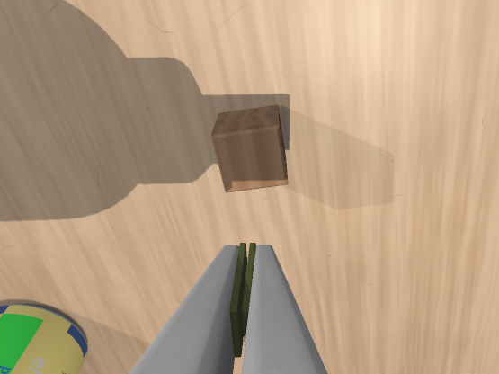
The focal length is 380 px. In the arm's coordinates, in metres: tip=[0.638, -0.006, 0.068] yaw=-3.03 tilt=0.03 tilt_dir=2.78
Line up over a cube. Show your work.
Cube: at (250, 148)
Where the gripper would land: (255, 174)
Gap right in the picture ≈ -0.002 m
Gap up in the picture ≈ 0.011 m
Picture right, in the arm's axes = (cos(yaw), sin(yaw)) = (cos(-3.03), sin(-3.03)) = (-0.994, -0.111)
Picture up, in the arm's axes = (-sin(yaw), cos(yaw)) = (0.111, -0.994)
Move = gap right × picture right + gap up × picture up = -0.002 × (-0.994, -0.111) + 0.011 × (0.111, -0.994) = (0.003, -0.011) m
Target = tip + move = (0.638, -0.006) + (0.003, -0.011) = (0.641, -0.017) m
Length of the move = √(0.003² + (-0.011)²) = 0.011 m
Lined up already (within 0.02 m)? 0.011 < 0.02, so yes
